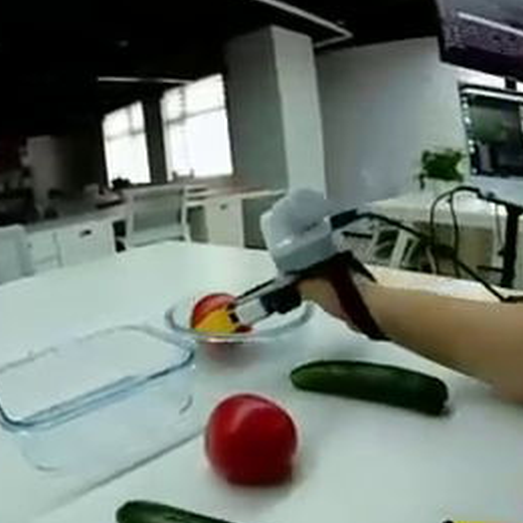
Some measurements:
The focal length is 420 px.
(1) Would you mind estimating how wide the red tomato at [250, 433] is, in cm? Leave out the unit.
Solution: 6.6
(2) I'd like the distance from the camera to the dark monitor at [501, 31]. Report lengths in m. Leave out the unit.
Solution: 0.551
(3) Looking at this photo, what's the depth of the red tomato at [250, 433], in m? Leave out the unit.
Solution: 0.284
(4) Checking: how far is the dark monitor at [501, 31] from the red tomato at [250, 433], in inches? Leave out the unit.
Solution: 35.6
